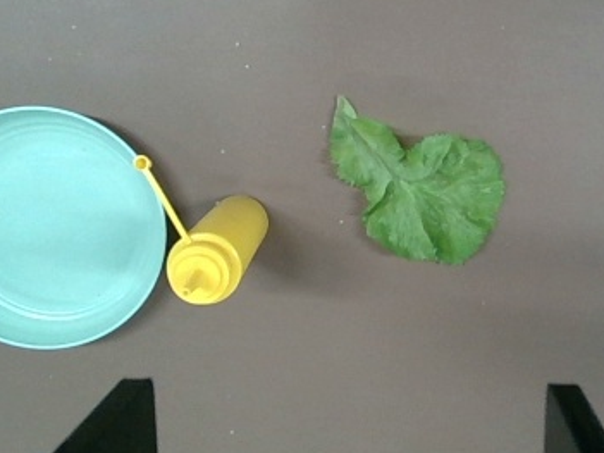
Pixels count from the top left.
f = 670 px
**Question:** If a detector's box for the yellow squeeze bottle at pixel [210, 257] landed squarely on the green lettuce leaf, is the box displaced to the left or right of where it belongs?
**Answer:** Right.

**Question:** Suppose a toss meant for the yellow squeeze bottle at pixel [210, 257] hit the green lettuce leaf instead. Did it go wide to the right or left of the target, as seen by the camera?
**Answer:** Right.

